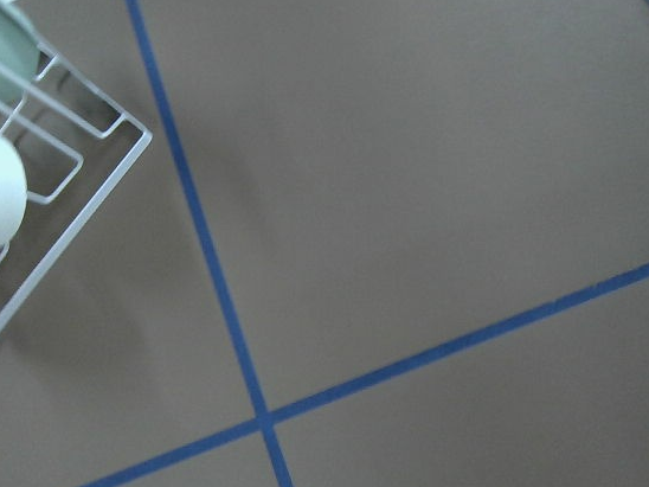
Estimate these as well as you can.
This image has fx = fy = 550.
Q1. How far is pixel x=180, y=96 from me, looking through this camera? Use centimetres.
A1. The camera is 45.7 centimeters from pixel x=180, y=96.

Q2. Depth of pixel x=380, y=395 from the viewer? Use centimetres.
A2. I'd say 40.8 centimeters.

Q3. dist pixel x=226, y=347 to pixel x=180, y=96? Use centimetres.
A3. Looks like 20.8 centimeters.

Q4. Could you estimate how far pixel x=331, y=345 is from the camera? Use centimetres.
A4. Close to 41.7 centimeters.

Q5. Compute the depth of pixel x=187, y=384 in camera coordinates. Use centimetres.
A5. Depth: 42.0 centimeters.

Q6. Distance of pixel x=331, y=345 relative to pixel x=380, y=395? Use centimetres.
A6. roughly 5.2 centimeters

